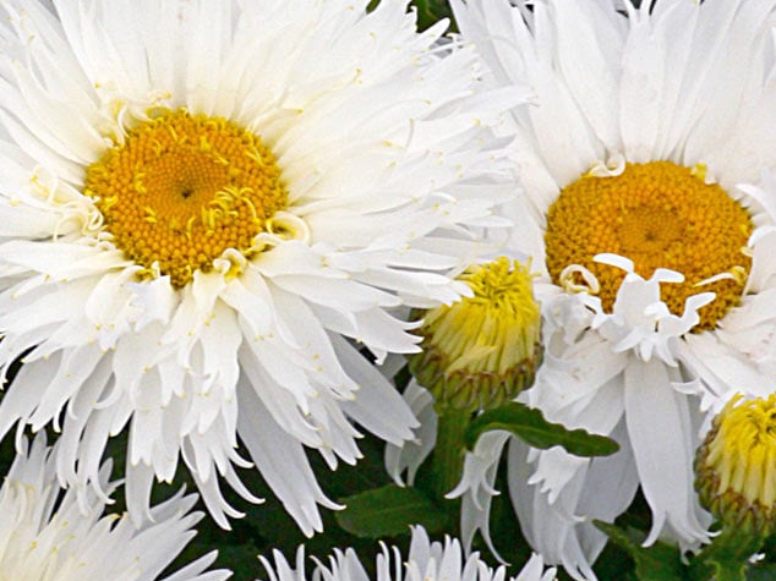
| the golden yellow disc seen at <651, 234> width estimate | 3.4cm. |
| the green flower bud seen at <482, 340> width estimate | 1.8cm. |
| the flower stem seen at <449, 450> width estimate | 0.5cm. |
